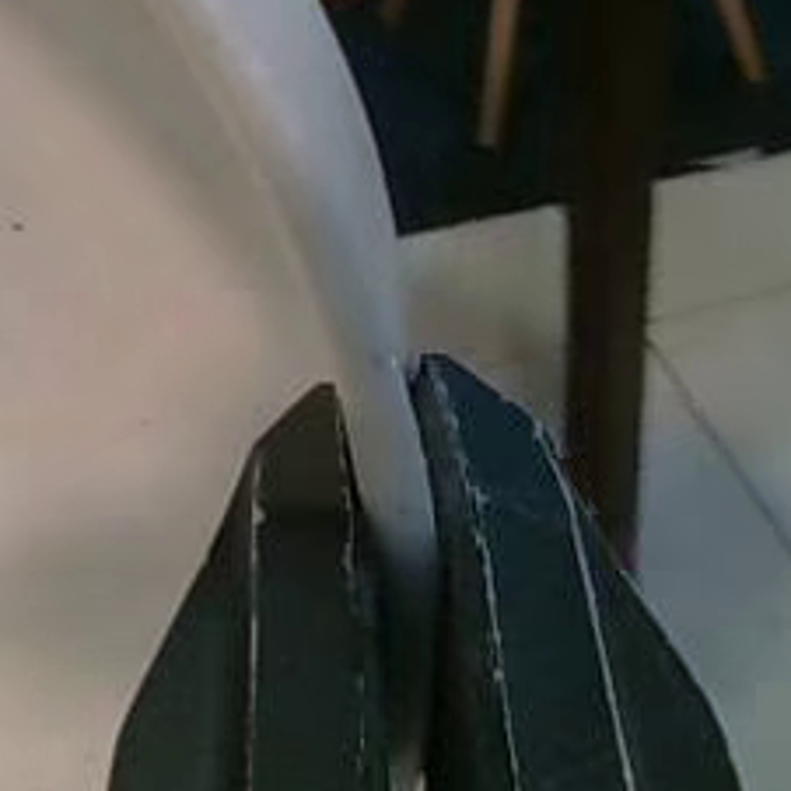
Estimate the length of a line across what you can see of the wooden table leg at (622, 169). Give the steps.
True span ≈ 5.2 cm
Endpoints: (567, 168), (655, 171)
Span in the image = √((655 − 567)² + (171 − 168)²) = 88 px
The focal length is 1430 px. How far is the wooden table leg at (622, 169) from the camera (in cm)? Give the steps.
Distance from the camera = focal length × true span ÷ span in the image = 1430 × 5.2 ÷ 88 = 84.5 cm
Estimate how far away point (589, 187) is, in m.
0.875
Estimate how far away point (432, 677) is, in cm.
8.0
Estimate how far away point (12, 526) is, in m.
0.147
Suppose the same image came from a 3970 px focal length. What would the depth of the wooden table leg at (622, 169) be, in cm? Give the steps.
Distance from the camera = focal length × true span ÷ span in the image = 3970 × 5.2 ÷ 88 = 234.6 cm
